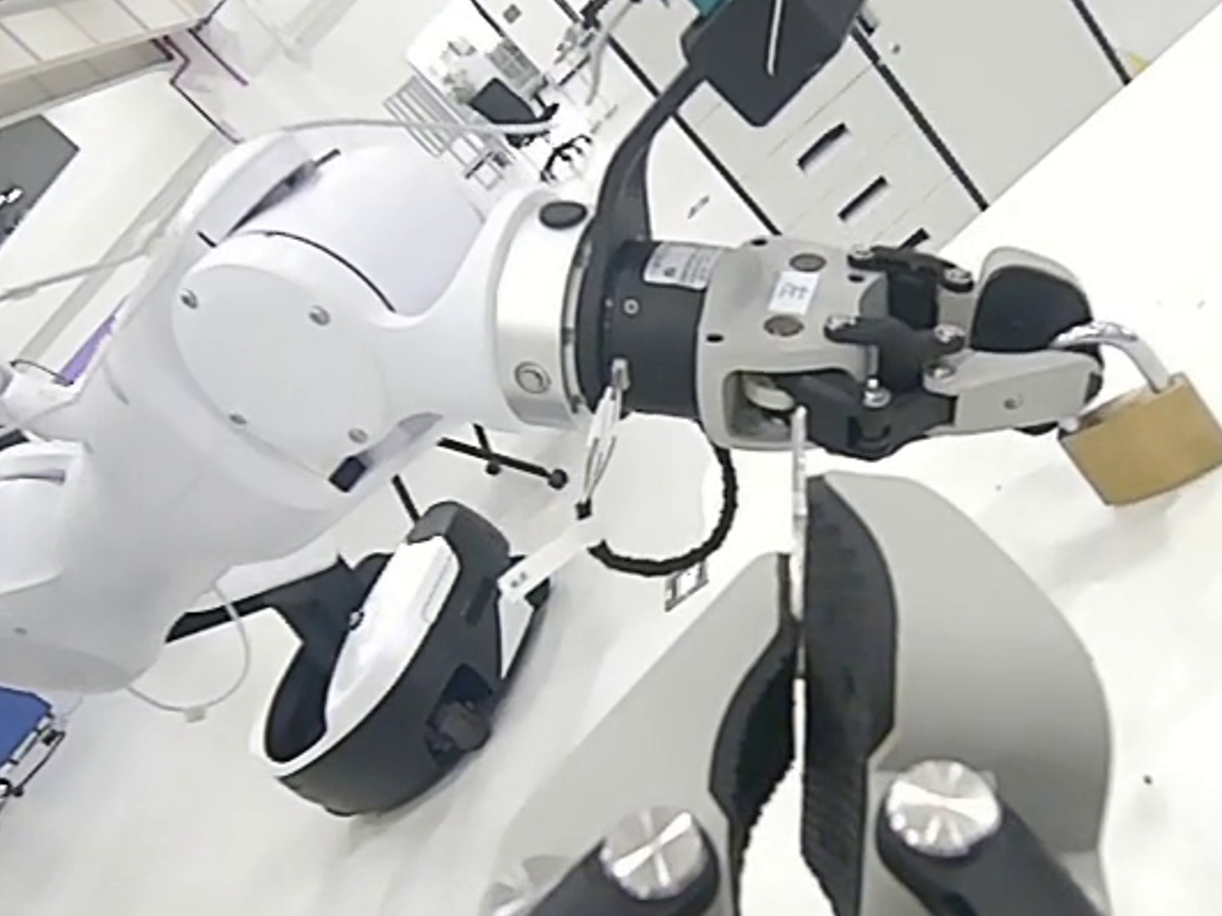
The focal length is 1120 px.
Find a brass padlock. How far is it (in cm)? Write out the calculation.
Position in the image: (1147, 440)
Edge pixels: (1067, 452), (1181, 376)
Apparent span = sqrt((1181 - 1067)**2 + (452 - 376)**2) = 137 px
Real span ~ 4.0 cm
Depth = focal length * real span / apparent span = 1120 * 4.0 / 137 = 32.7 cm
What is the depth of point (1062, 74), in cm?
168.5
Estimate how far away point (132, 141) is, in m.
5.178
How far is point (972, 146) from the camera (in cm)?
170.6
